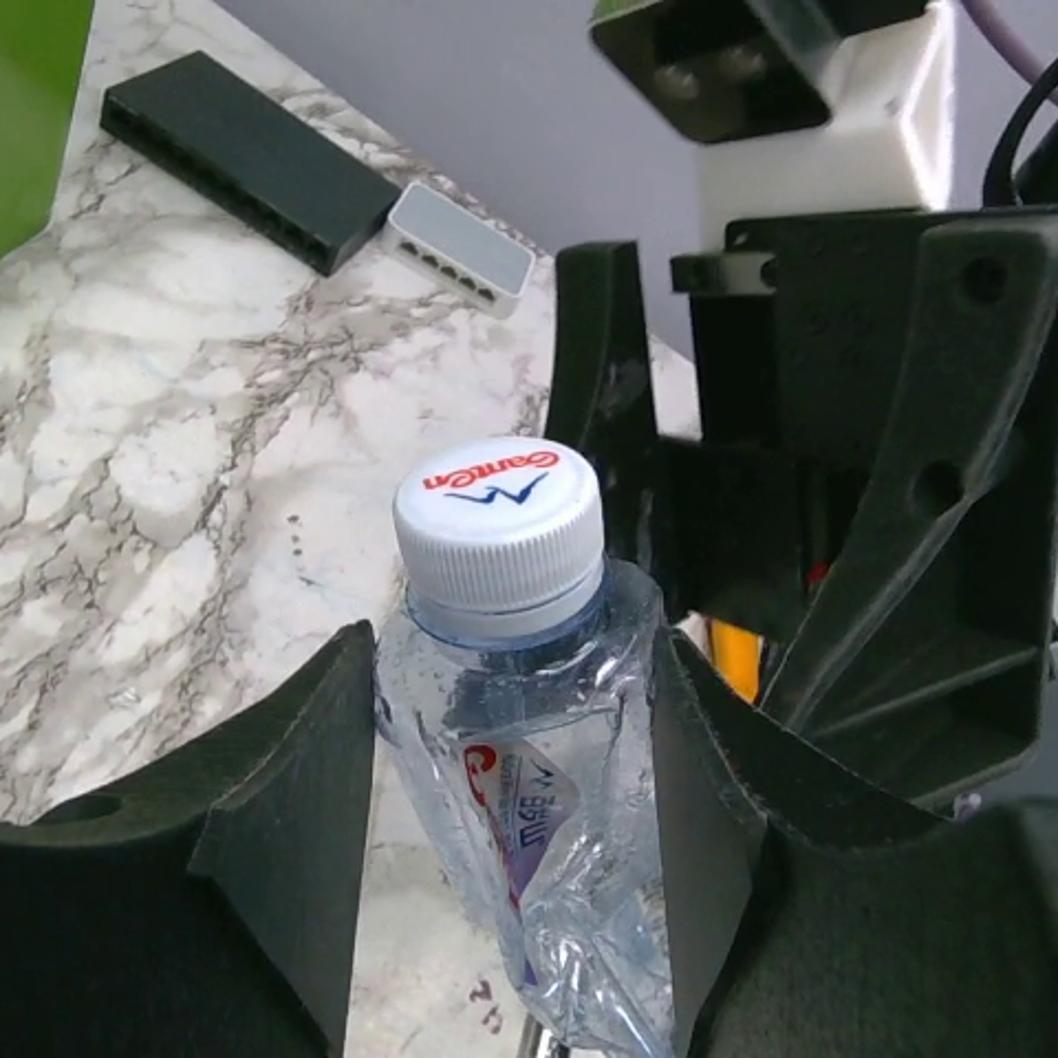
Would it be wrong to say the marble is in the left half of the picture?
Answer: No
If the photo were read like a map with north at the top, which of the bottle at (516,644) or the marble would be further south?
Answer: The bottle
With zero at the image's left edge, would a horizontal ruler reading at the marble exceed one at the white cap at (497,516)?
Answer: No
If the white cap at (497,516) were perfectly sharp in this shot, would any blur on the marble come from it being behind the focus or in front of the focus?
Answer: Behind the focus
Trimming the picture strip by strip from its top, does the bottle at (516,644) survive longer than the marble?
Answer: Yes
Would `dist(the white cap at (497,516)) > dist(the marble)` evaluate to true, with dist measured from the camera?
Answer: No
